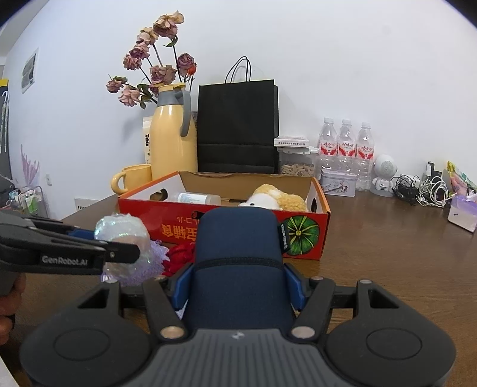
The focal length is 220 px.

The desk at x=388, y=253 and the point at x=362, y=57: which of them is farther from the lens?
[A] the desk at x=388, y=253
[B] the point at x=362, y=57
B
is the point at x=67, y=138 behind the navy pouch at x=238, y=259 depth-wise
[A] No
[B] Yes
B
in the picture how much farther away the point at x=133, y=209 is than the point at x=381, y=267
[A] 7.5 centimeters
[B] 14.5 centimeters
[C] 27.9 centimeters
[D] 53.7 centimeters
A
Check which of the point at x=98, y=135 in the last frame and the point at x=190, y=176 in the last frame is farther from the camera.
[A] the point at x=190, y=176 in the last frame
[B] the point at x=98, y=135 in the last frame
B
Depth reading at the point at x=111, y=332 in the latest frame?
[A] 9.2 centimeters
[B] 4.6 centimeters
B
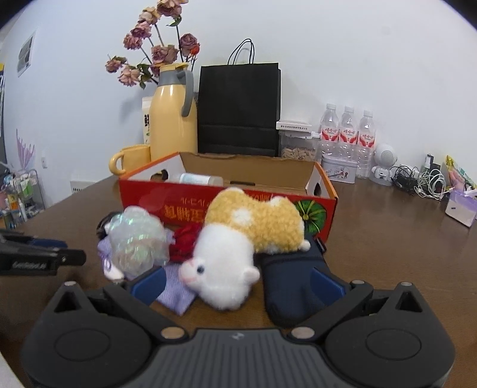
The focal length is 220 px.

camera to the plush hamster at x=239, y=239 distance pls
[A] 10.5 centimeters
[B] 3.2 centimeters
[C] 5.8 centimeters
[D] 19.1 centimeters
D
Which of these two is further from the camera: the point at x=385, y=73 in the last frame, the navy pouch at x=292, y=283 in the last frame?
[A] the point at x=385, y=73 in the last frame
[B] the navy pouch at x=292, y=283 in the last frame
A
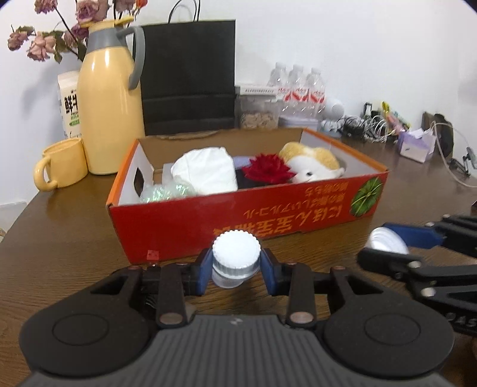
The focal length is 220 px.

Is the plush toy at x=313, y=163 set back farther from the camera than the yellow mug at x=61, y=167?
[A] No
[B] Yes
A
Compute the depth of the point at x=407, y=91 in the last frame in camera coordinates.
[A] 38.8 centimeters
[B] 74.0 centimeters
B
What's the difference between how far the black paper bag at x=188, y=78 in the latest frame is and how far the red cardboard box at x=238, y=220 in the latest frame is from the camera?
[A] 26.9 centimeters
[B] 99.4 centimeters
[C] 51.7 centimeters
A
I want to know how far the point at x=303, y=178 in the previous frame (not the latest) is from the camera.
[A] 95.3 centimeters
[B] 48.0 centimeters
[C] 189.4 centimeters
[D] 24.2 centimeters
B
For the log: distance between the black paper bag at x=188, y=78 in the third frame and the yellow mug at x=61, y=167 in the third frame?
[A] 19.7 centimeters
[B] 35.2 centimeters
B
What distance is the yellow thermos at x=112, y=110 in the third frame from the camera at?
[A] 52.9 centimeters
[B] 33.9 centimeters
B
